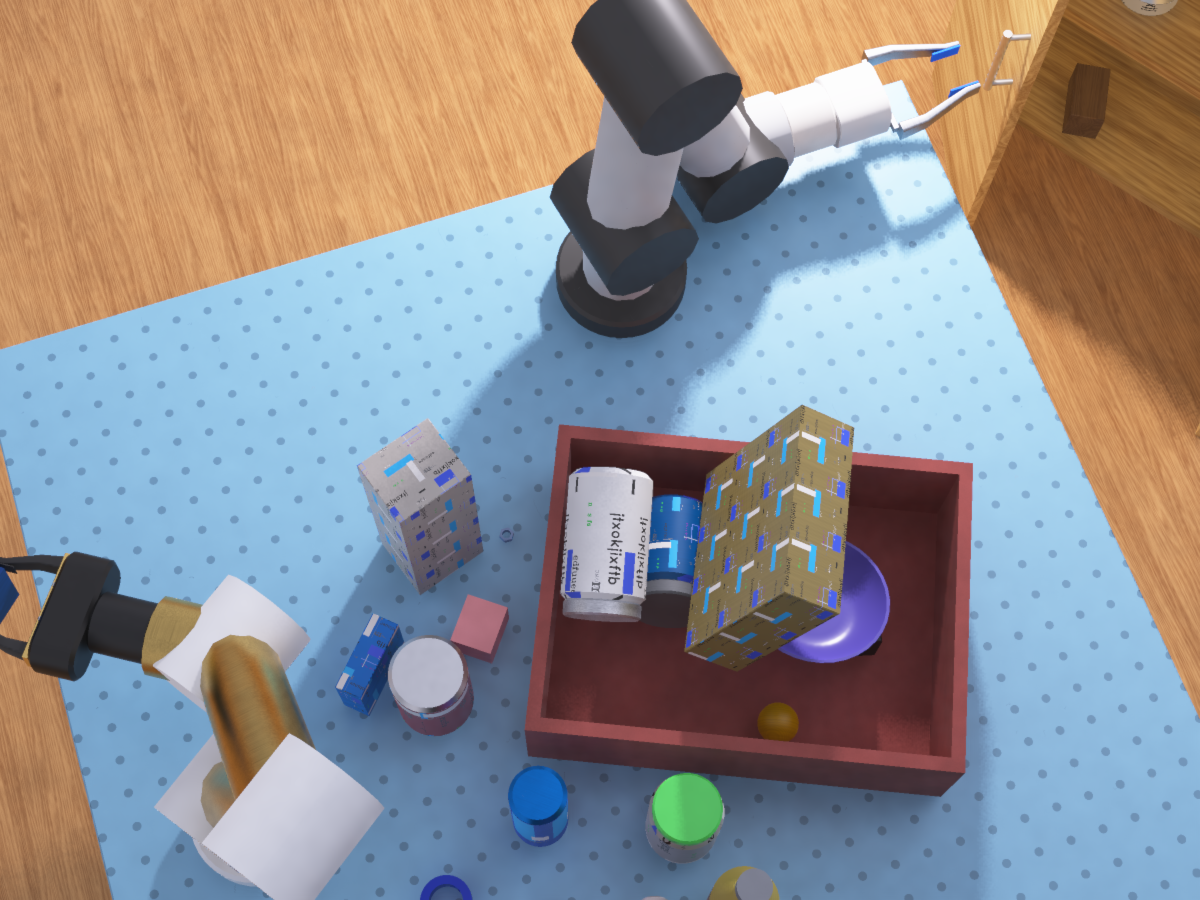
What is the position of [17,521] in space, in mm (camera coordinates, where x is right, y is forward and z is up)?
(-804, 2529, -99)

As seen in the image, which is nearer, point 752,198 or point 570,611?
point 570,611

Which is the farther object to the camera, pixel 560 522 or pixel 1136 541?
pixel 1136 541

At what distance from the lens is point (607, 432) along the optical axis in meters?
1.767

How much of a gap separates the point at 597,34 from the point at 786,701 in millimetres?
669

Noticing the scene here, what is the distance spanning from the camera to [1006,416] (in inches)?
75.09

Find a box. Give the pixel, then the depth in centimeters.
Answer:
[369, 665], 172.8 centimeters

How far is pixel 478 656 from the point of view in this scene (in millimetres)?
1799

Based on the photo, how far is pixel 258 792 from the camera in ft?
4.508

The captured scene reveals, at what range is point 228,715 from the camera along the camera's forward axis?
4.909ft

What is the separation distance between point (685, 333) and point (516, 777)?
53.9cm

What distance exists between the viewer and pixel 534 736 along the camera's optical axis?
168.6 centimetres

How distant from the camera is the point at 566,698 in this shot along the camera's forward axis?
179.3cm

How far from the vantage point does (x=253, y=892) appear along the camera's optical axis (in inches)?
67.99

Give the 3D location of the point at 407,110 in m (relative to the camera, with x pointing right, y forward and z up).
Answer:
(-0.291, 2.767, 0.513)

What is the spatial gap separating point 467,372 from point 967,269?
0.547m

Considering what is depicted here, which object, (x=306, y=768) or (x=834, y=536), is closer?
(x=306, y=768)

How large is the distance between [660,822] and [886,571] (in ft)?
1.224
